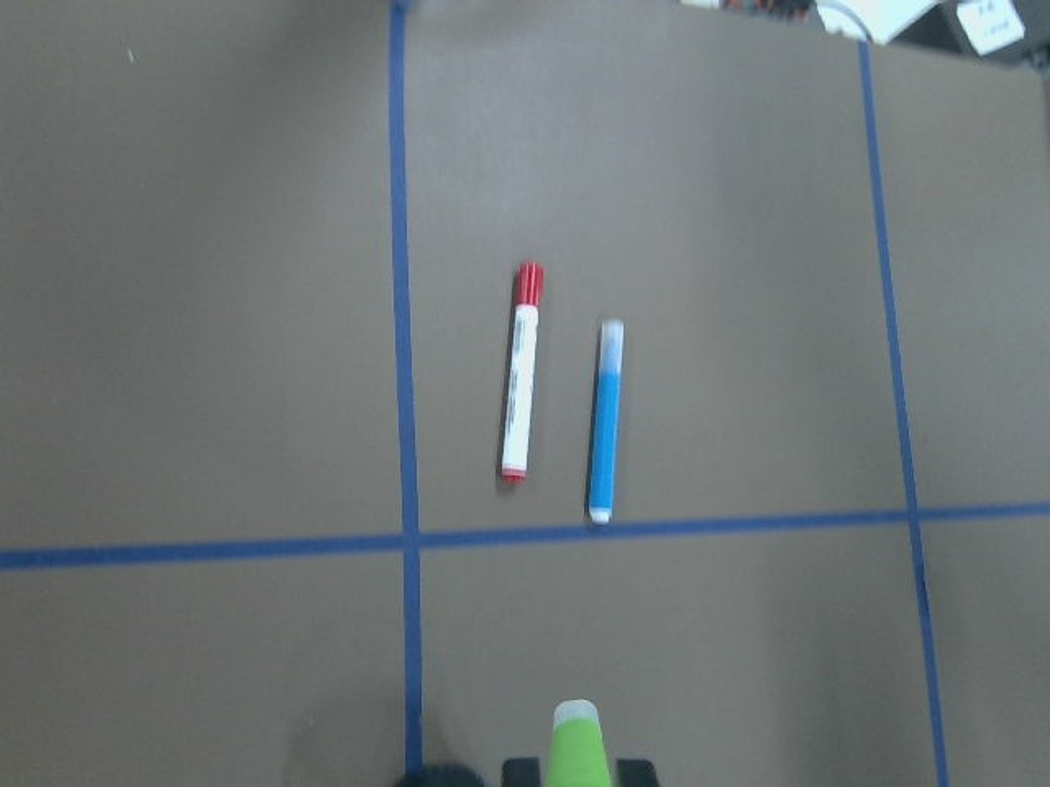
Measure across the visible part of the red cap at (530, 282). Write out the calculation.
Real size ≈ 3.0 cm
Endpoints: (529, 303), (532, 261)
Size in the image = √((532 − 529)² + (303 − 261)²) = 42 px
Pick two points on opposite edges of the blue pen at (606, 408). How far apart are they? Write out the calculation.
Real size ≈ 14.0 cm
Endpoints: (599, 523), (612, 320)
Size in the image = √((612 − 599)² + (523 − 320)²) = 203 px
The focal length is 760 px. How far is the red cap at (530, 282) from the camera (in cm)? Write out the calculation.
Distance = focal length × real size / size in the image = 760 × 3.0 / 42 = 54.3 cm
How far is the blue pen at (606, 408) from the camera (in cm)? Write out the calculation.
Distance = focal length × real size / size in the image = 760 × 14.0 / 203 = 52.4 cm
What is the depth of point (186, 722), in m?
0.412
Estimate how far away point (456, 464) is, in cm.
48.5
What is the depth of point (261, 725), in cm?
42.4
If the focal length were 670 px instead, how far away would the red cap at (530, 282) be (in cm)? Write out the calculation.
Distance = focal length × real size / size in the image = 670 × 3.0 / 42 = 47.9 cm
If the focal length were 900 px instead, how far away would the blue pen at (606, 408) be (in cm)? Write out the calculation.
Distance = focal length × real size / size in the image = 900 × 14.0 / 203 = 62.1 cm
